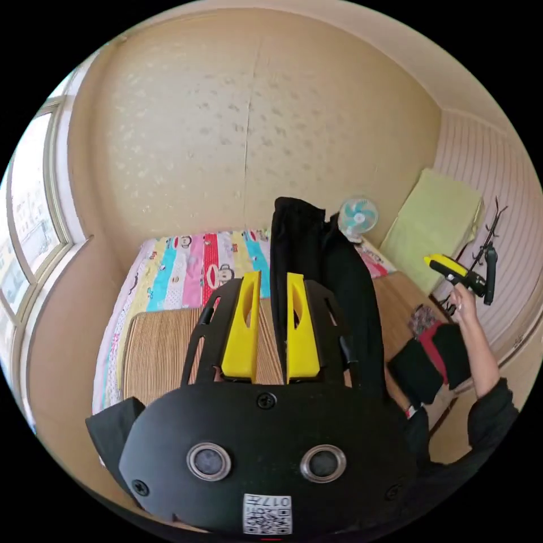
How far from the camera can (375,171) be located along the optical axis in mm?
1136

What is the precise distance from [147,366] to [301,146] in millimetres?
1589

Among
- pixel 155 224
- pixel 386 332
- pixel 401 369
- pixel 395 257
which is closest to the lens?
pixel 401 369

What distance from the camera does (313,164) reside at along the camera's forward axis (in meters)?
1.042

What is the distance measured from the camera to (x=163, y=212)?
1007 millimetres

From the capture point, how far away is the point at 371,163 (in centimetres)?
107.8

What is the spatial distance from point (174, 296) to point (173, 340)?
269 mm

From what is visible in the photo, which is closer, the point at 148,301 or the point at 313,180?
the point at 148,301

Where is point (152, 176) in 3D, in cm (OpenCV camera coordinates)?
(-86.4, -71.3, 78.9)

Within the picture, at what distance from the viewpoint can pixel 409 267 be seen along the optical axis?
1535 millimetres

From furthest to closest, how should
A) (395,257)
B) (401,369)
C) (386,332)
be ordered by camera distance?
(395,257), (386,332), (401,369)

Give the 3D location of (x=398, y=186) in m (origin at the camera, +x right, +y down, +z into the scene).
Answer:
(1.357, -0.992, 1.256)

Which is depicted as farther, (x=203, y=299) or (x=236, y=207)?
(x=236, y=207)

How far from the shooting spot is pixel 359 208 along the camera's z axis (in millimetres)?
1153

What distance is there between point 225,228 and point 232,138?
0.707m

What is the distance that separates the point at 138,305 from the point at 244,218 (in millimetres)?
988

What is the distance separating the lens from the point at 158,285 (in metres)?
0.812

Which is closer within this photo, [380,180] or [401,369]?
[401,369]

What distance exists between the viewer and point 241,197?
111.6 cm

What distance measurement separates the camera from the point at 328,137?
89.8 cm

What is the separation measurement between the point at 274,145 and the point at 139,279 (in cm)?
128.4

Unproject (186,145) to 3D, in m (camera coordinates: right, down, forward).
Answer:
(-0.576, -0.866, 0.733)

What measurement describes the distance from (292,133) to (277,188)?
1.445 feet
